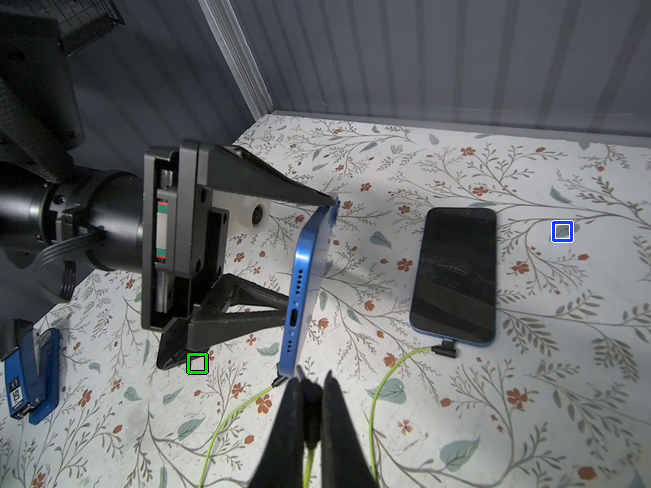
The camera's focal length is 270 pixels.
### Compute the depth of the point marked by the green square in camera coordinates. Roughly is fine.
About 32 cm

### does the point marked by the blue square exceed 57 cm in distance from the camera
No

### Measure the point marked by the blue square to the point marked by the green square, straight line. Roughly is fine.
About 42 cm

